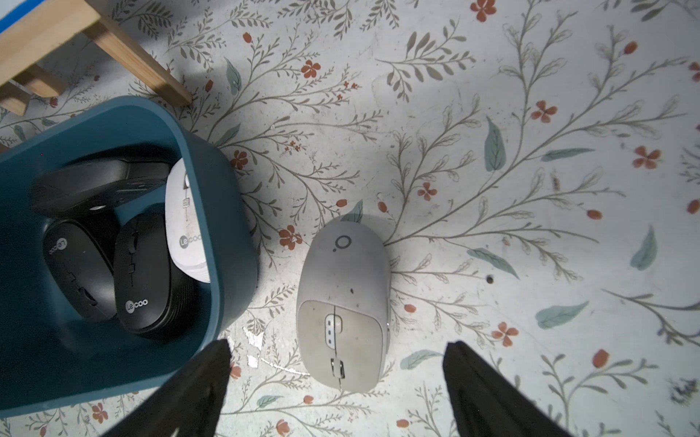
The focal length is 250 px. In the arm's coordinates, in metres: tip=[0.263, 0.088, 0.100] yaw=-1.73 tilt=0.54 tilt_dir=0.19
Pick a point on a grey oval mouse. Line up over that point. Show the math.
Grey oval mouse: pixel (345, 302)
Where the gripper would land: (359, 309)
Offset right in the image: about -0.009 m
Offset up in the image: about 0.004 m
Image right, in the arm's axes = (cos(yaw), sin(yaw)) = (cos(-1.73), sin(-1.73)) = (-0.159, -0.987)
Image up, in the arm's axes = (-sin(yaw), cos(yaw)) = (0.987, -0.159)
Move = offset right * image right + offset up * image up = -0.009 * (-0.159, -0.987) + 0.004 * (0.987, -0.159) = (0.005, 0.008) m
Target = tip + move = (0.263, 0.088) + (0.005, 0.008) = (0.268, 0.096) m
Distance to move = sqrt(0.005^2 + 0.008^2) = 0.009 m
Lined up before the move (within 0.02 m)? 0.009 < 0.02, so yes
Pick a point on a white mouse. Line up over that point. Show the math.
White mouse: pixel (185, 227)
Where the gripper would land: (359, 309)
Offset right in the image: about -0.128 m
Offset up in the image: about 0.044 m
Image right, in the arm's axes = (cos(yaw), sin(yaw)) = (cos(-1.73), sin(-1.73)) = (-0.159, -0.987)
Image up, in the arm's axes = (-sin(yaw), cos(yaw)) = (0.987, -0.159)
Move = offset right * image right + offset up * image up = -0.128 * (-0.159, -0.987) + 0.044 * (0.987, -0.159) = (0.064, 0.119) m
Target = tip + move = (0.263, 0.088) + (0.064, 0.119) = (0.327, 0.207) m
Distance to move = sqrt(0.064^2 + 0.119^2) = 0.135 m
Lined up before the move (within 0.02 m)? 0.135 >= 0.02, so no
